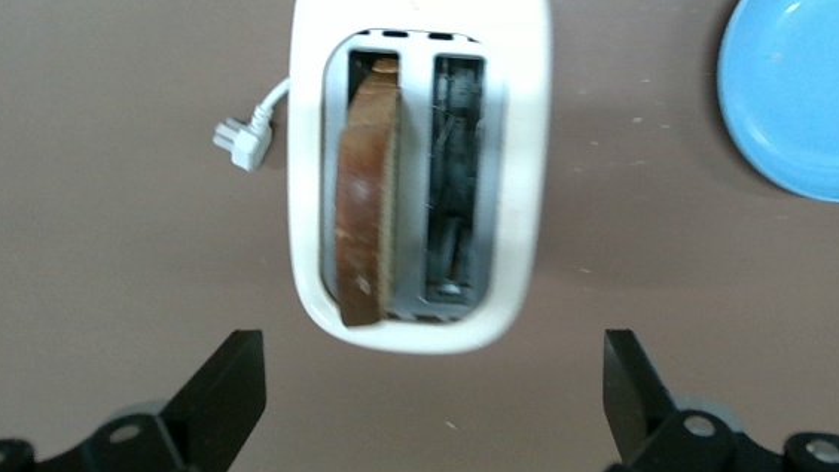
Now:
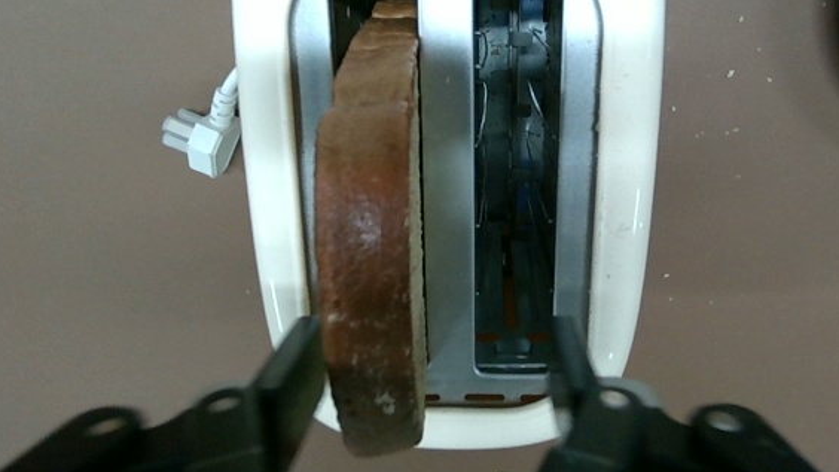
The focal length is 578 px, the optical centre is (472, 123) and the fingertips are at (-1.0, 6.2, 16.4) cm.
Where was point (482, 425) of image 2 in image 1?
[424, 333]
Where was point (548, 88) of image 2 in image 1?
[474, 124]
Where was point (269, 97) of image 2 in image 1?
[307, 120]
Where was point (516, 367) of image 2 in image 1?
[450, 300]
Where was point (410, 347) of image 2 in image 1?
[379, 254]
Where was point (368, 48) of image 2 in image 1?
[369, 92]
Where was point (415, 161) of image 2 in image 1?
[390, 158]
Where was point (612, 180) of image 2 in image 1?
[510, 180]
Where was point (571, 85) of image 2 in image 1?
[487, 122]
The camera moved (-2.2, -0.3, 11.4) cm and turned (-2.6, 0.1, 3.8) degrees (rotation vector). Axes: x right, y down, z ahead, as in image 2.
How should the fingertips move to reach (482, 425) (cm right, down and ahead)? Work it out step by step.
Same point in image 1: (424, 333)
Lens distortion: small
Corrected for the turn = (424, 333) rotated by (2.6, -0.1, -3.8) degrees = (437, 307)
Disparity in y = 307 - 425 = -118 px
Pixels from centre = 307 - 123 = 184 px
Depth = (focal length * move down - pixels from centre * move ahead) / disparity = (578 * (-0.3) - 184 * 11.4) / (-118) = (-173.4 - 2097.6) / (-118) = -2271 / (-118) = 19.2 cm
Right of the camera = (x - centre x) * depth / focal length = (482 - 472) * 19.2 / 578 = 0.3 cm
Down from the camera = (y - centre y) * depth / focal length = (425 - 123) * 19.2 / 578 = 10.0 cm
Offset = (right, down, depth) - fingertips = (0.3, 10.0, 19.2) - (-1.0, 6.2, 16.4) = (1.3, 3.8, 2.8) cm
Between the fingers? no
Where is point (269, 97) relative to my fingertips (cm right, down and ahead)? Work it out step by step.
Same point in image 1: (307, 120)
Lens distortion: small
Corrected for the turn = (307, 120) rotated by (2.6, -0.1, -3.8) degrees = (305, 105)
Disparity in x = 305 - 269 = 36 px
Pixels from centre = 305 - 472 = -167 px
Depth = (focal length * move right - pixels from centre * move ahead) / disparity = (578 * (-2.2) - (-167) * 11.4) / 36 = (-1271.6 - (-1903.8)) / 36 = 632.2 / 36 = 17.6 cm
Right of the camera = (x - centre x) * depth / focal length = (269 - 472) * 17.6 / 578 = -6.2 cm
Down from the camera = (y - centre y) * depth / focal length = (97 - 123) * 17.6 / 578 = -0.8 cm
Offset = (right, down, depth) - fingertips = (-6.2, -0.8, 17.6) - (-1.0, 6.2, 16.4) = (-5.2, -7.0, 1.2) cm
Between the fingers? no
